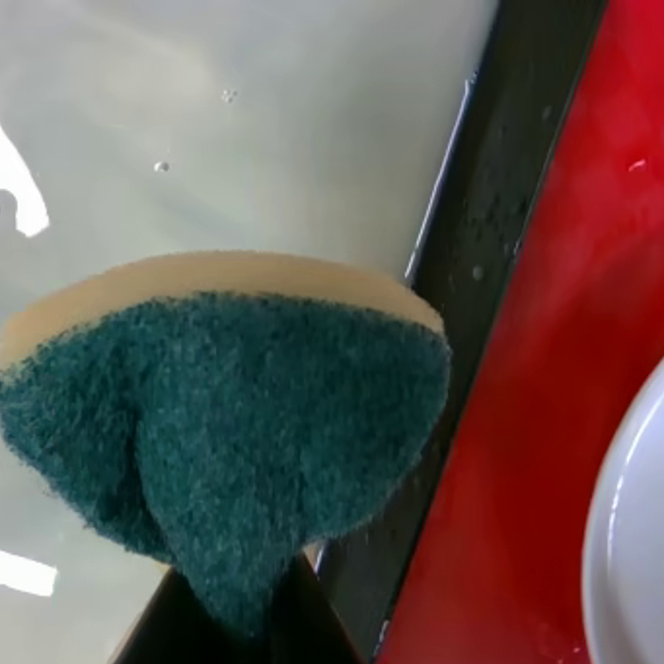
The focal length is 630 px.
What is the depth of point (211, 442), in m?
0.07
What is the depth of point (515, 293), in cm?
16.5
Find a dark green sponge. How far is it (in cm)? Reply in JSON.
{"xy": [219, 417], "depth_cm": 7.4}
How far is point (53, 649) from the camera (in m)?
0.18
